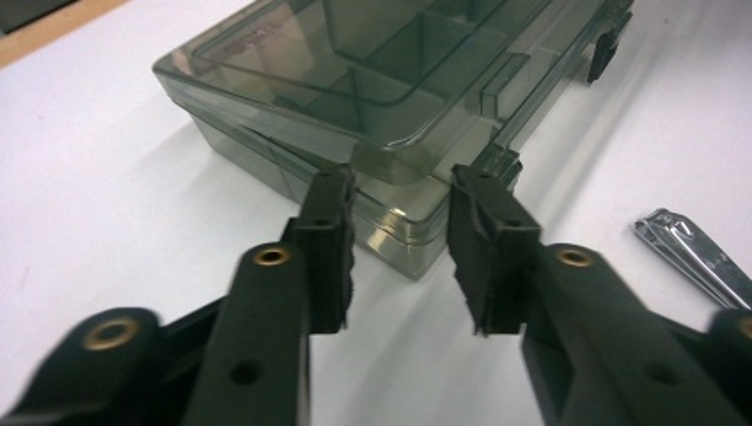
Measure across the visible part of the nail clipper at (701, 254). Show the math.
True size: about 1.5 cm
Edges: (685, 275), (712, 242)
Size in the image = sqrt((712 - 685)^2 + (275 - 242)^2) = 43 px
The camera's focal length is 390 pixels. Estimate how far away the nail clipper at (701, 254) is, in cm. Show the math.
Distance = focal length * true size / size in the image = 390 * 1.5 / 43 = 13.6 cm
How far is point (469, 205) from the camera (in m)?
0.089
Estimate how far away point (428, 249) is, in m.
0.126
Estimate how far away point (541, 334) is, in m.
0.072
